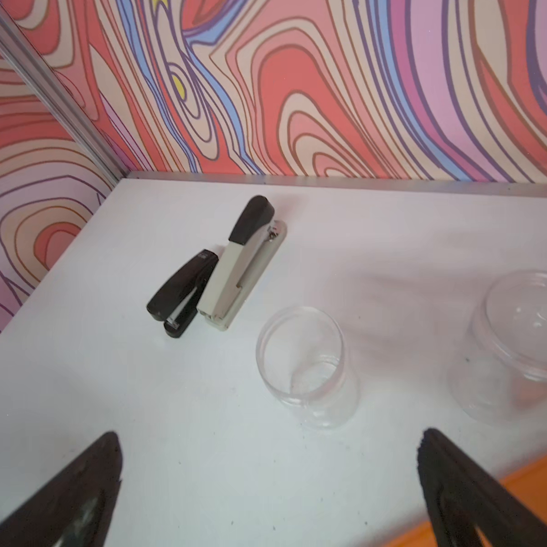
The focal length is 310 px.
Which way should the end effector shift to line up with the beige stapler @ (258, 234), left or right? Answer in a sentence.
For the beige stapler @ (258, 234), it's left.
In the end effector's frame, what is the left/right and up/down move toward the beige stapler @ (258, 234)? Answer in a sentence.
Move 0.020 metres left and 0.036 metres down.
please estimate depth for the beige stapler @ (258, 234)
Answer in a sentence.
That's 0.363 metres.
